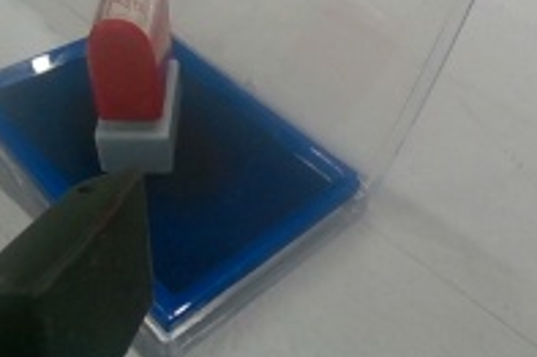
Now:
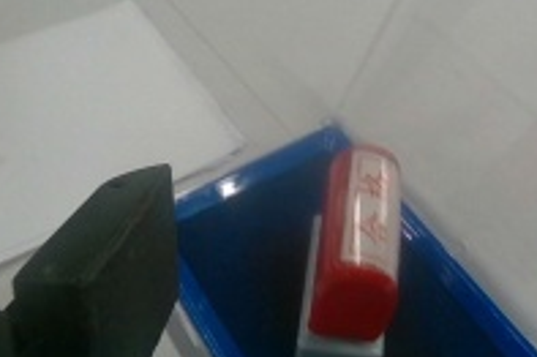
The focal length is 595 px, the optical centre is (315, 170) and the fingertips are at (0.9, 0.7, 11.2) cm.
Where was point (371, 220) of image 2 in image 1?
out of view
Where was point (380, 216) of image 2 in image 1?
out of view
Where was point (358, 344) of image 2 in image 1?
[146, 128]
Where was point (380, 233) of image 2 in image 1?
[136, 5]
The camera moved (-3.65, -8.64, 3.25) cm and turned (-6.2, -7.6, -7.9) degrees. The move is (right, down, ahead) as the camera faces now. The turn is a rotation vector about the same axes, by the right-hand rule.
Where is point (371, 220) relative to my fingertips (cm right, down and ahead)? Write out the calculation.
In image 1: out of view, so can't triangulate
Depth: about 14.0 cm
Right of the camera = (x - centre x) * depth / focal length = (371 - 315) * 14.0 / 595 = 1.3 cm
Down from the camera = (y - centre y) * depth / focal length = (220 - 170) * 14.0 / 595 = 1.2 cm
From the fingertips = (right, down, depth) - fingertips = (1.3, 1.2, 14.0) - (0.9, 0.7, 11.2) = (0.4, 0.5, 2.8) cm
Between the fingers? no
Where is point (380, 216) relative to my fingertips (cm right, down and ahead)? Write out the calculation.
In image 1: out of view, so can't triangulate
Depth: about 14.1 cm
Right of the camera = (x - centre x) * depth / focal length = (380 - 315) * 14.1 / 595 = 1.5 cm
Down from the camera = (y - centre y) * depth / focal length = (216 - 170) * 14.1 / 595 = 1.1 cm
From the fingertips = (right, down, depth) - fingertips = (1.5, 1.1, 14.1) - (0.9, 0.7, 11.2) = (0.6, 0.4, 2.9) cm
Between the fingers? no
